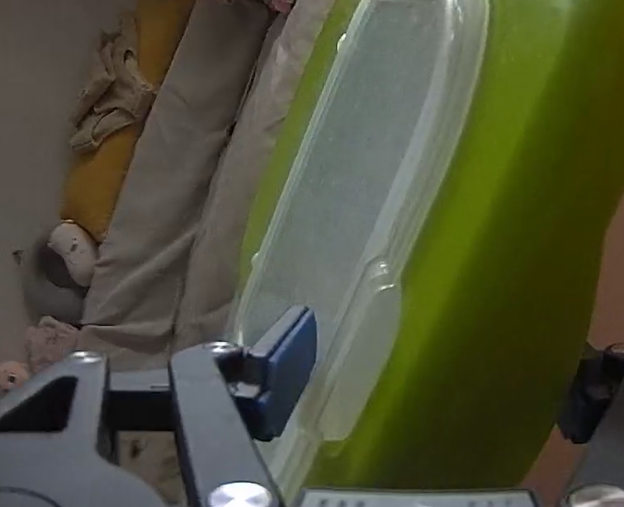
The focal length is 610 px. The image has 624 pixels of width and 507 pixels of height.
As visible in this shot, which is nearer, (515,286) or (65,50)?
(515,286)

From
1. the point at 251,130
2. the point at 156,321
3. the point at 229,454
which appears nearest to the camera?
the point at 229,454

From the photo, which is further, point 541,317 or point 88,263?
point 88,263

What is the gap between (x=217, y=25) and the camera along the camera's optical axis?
1664 mm

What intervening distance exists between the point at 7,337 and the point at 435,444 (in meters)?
1.974

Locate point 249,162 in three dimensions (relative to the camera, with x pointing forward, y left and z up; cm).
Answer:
(110.6, 11.5, 16.3)

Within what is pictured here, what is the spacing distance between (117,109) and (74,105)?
0.225 m

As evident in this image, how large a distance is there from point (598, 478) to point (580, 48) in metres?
0.060

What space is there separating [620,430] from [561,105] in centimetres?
4.8

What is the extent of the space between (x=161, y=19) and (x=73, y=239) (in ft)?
2.321

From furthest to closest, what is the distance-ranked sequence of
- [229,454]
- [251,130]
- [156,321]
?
[156,321], [251,130], [229,454]

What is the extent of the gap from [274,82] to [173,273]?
0.706 m

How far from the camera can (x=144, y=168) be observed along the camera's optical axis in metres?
1.658

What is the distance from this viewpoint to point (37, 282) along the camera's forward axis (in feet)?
5.813

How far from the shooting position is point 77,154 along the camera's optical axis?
1.770 metres

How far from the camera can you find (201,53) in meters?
1.664

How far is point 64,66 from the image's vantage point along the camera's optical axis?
5.934 feet

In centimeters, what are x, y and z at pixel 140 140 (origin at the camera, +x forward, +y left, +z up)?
(166.9, 49.0, 30.3)

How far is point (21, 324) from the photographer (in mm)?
1791

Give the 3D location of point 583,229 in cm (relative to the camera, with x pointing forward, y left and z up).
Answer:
(8.7, -4.1, 0.3)

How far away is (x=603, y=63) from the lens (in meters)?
0.080

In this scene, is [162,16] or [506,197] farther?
[162,16]

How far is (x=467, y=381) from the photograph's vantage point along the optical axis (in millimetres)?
96
